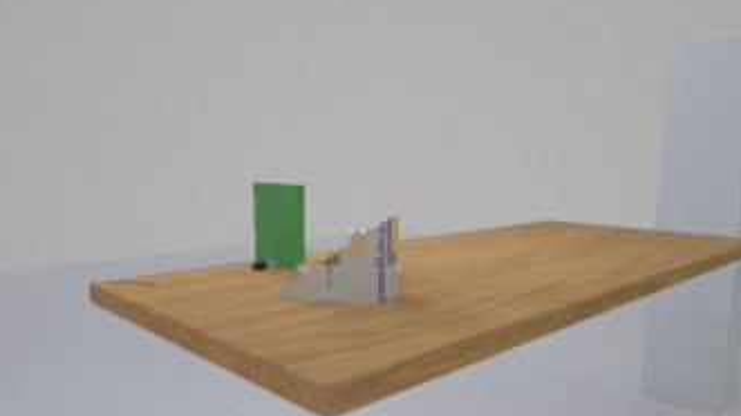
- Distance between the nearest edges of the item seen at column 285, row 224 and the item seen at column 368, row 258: 10.6 cm
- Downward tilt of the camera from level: 5 degrees
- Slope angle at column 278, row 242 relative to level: 90 degrees
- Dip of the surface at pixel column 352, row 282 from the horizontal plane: 90 degrees
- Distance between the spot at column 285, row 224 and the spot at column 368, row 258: 25.5 cm
